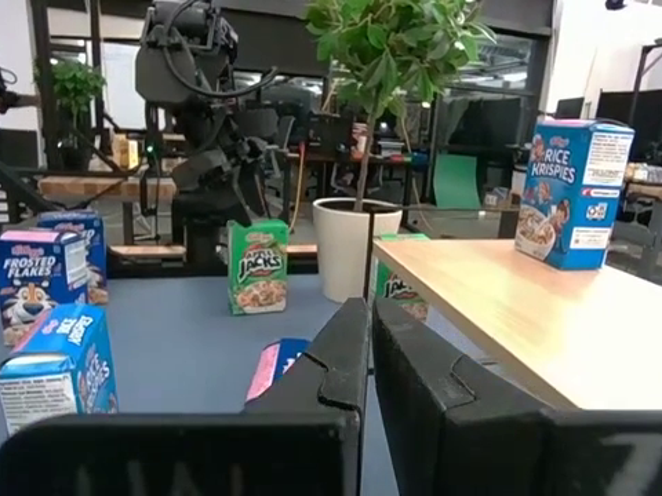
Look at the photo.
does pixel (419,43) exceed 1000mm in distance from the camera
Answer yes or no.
no
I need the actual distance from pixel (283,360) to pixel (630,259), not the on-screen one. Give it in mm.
about 3785mm
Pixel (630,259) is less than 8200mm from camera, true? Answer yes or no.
yes
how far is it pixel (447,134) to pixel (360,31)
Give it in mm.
about 4667mm
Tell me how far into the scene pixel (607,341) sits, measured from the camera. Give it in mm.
about 248mm
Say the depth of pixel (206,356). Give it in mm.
about 497mm
